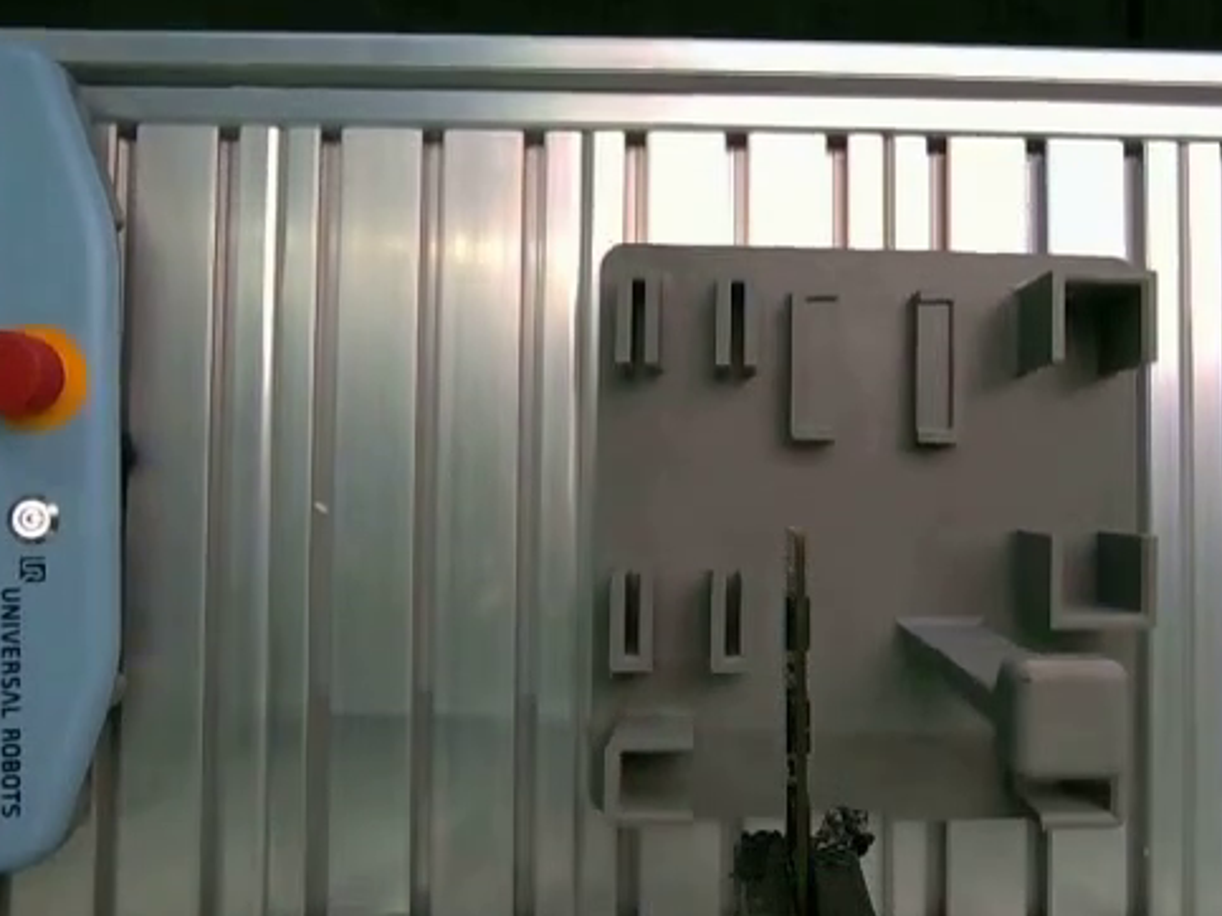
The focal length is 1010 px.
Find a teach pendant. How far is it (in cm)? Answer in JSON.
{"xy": [13, 474], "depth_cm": 34.6}
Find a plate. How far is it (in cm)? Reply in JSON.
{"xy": [937, 550], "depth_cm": 38.1}
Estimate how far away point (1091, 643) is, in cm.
38.5
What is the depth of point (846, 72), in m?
0.392
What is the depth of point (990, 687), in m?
0.267
